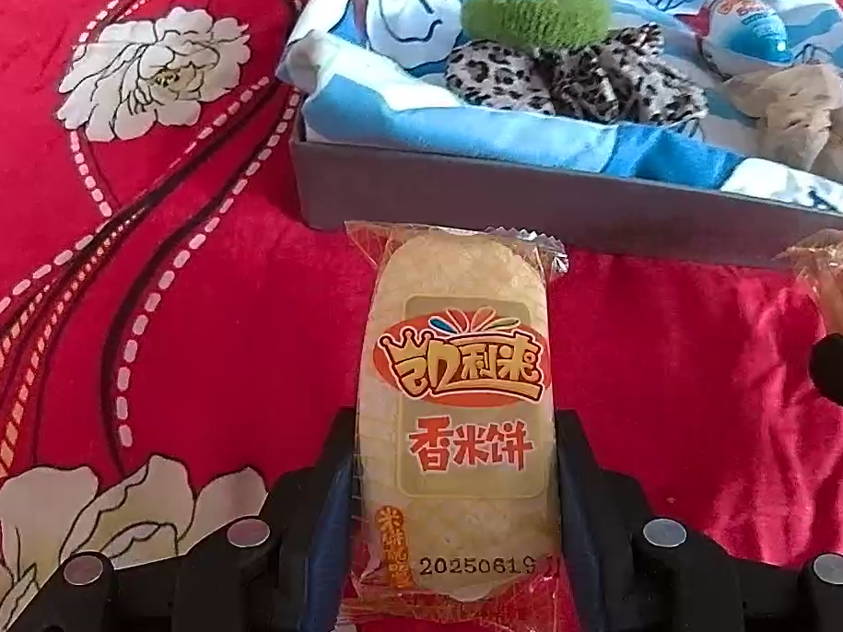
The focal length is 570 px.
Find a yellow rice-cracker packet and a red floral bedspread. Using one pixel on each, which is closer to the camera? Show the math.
Yellow rice-cracker packet: at (459, 483), depth ≈ 9.9 cm
Red floral bedspread: at (44, 316), depth ≈ 14.2 cm
Depths: 9.9 < 14.2
Answer: yellow rice-cracker packet
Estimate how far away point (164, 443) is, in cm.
13.8
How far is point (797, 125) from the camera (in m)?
0.214
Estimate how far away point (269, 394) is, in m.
0.153
